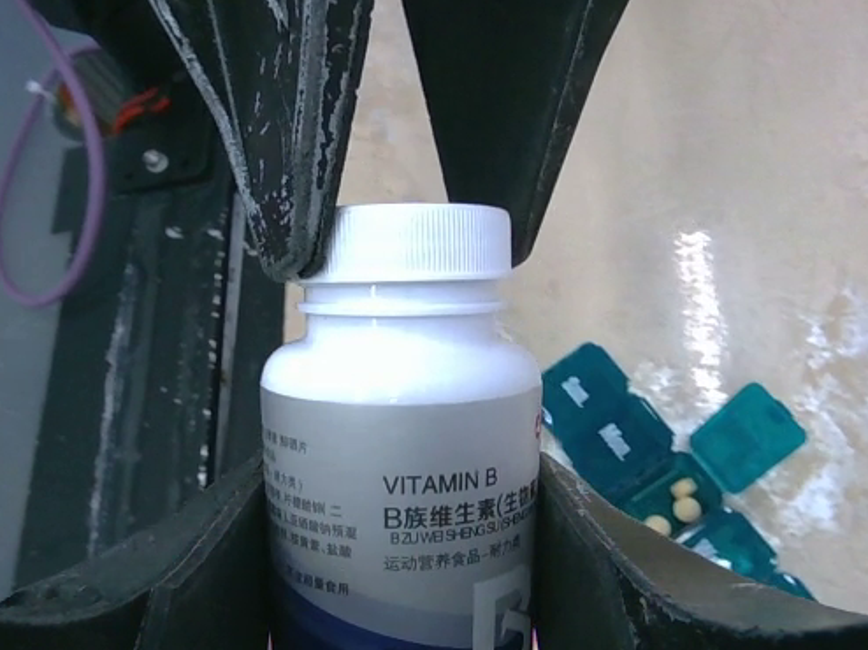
Q: Do you know how wide the white cap at (x=403, y=241) is?
A: 11 mm wide.
Q: Camera-to-bottle at (x=403, y=411) range?
A: 102 mm from the camera.
Q: I'm curious how long the white cap at (x=403, y=241) is.
A: Roughly 30 mm.
